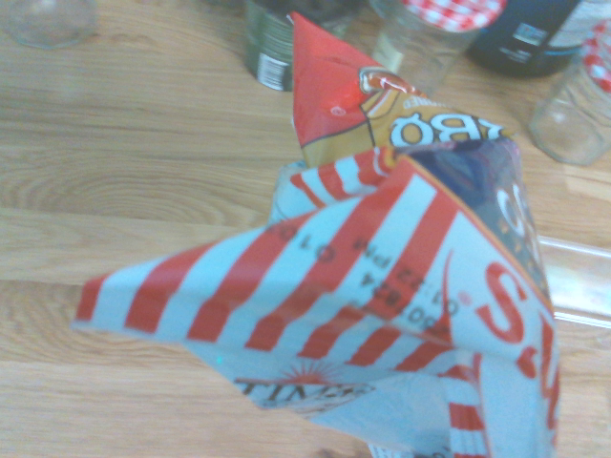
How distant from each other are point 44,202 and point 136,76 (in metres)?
0.120

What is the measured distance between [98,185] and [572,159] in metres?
0.359

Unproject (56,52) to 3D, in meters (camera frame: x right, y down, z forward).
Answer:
(-0.187, -0.129, 0.439)

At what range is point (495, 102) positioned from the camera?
0.488 m

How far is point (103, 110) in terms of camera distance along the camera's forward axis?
423 millimetres

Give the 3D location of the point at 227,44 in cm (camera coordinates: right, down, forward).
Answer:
(-6.4, -14.4, 46.8)

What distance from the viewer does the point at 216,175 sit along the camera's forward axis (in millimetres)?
414

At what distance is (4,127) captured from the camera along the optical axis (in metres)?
0.405

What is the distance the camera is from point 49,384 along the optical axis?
1.107ft

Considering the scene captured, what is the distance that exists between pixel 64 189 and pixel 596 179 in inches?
15.71

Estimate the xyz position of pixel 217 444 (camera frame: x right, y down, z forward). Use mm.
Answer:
(-52, 128, 337)

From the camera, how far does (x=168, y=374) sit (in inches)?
13.74

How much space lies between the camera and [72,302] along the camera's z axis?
1.180 ft

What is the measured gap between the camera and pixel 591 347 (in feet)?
1.316

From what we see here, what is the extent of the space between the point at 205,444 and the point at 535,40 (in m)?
0.377

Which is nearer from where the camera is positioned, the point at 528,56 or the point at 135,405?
the point at 135,405

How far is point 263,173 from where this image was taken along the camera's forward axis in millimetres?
422

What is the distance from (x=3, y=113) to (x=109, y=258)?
13.6 cm

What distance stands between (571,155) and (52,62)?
404 millimetres
